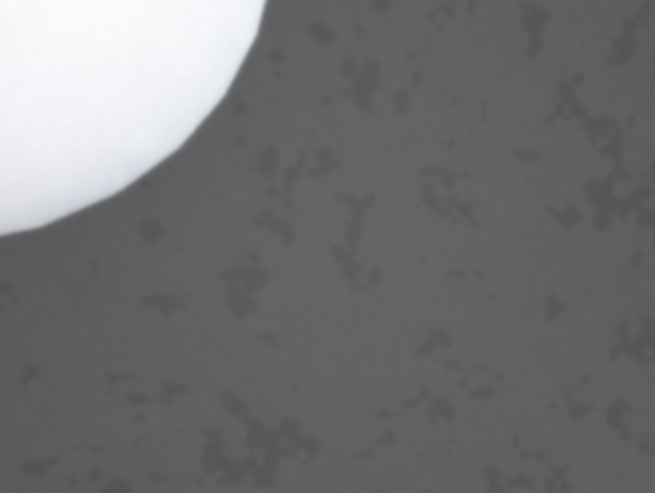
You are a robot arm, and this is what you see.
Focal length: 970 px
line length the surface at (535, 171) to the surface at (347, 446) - 51 mm
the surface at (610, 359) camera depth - 152 mm
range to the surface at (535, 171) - 148 mm
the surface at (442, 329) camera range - 150 mm
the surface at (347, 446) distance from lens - 152 mm
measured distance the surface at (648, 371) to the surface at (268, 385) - 60 mm
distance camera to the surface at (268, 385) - 150 mm
